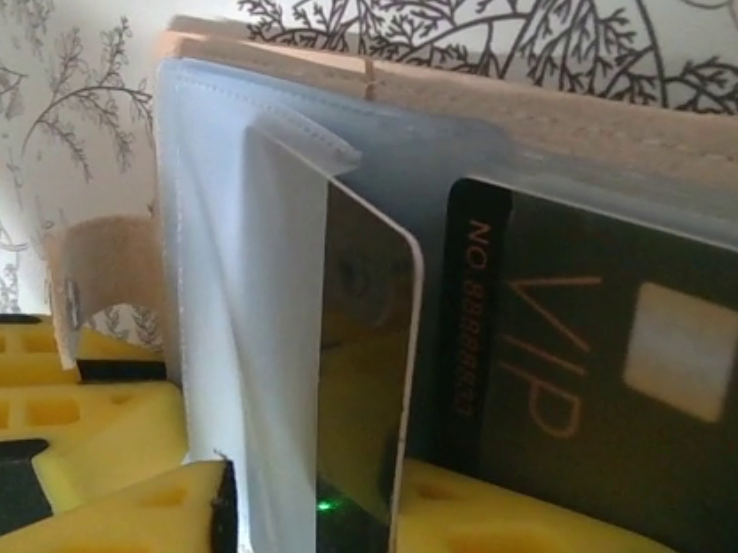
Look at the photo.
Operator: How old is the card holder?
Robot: Can't tell from the photo
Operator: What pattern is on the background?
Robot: Dark branching plant drawings on white
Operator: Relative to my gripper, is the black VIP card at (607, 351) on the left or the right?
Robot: right
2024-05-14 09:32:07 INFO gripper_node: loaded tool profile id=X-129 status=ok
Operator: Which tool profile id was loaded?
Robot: The loaded tool profile id was X-129.
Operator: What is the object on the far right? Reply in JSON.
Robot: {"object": "dark VIP card"}
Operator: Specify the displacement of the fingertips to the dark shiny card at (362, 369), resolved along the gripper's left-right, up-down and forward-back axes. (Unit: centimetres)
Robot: right: 0.8, up: 1.7, forward: 0.4
